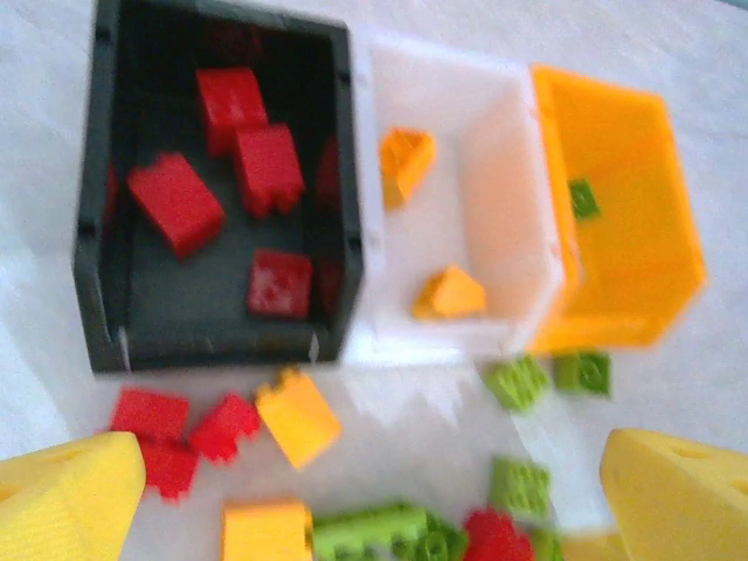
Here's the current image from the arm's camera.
Moving the red lego at 170,192 over to the yellow brick at 299,420 requires a horizontal shift in the frame to the right.
Horizontal side of the fingertips where the black bin at 154,310 appears: left
On the horizontal axis of the image, the gripper is positioned relative to the small red brick at 231,102 on the right.
